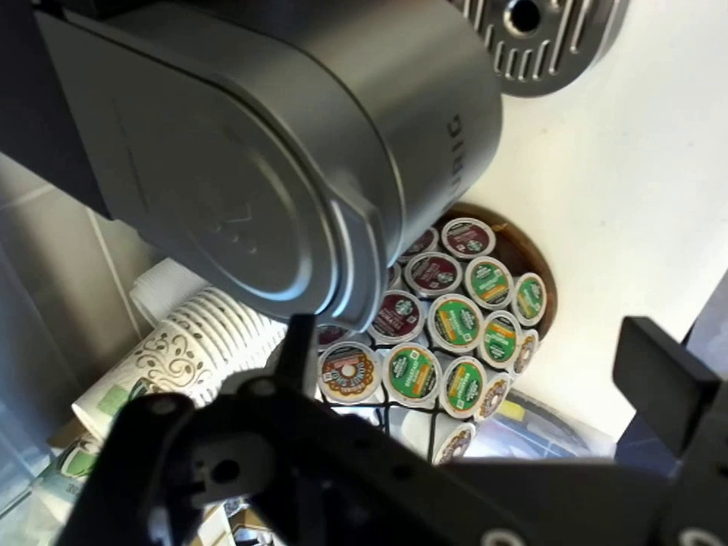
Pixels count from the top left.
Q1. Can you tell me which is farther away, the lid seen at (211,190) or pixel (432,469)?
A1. lid seen at (211,190)

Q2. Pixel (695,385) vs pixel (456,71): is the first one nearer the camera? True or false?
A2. True

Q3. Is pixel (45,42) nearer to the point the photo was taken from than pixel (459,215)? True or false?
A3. True

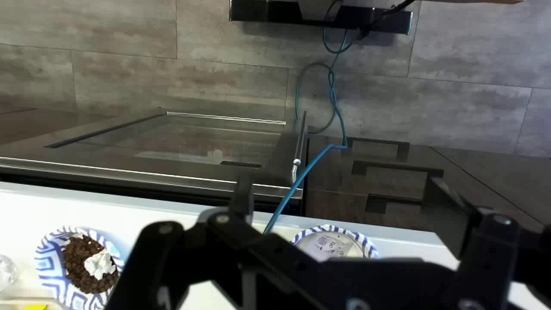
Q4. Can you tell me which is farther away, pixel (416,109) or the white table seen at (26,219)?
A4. pixel (416,109)

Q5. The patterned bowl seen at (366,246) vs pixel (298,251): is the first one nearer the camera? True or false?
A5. False

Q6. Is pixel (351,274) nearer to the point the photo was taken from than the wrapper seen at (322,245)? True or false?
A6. True

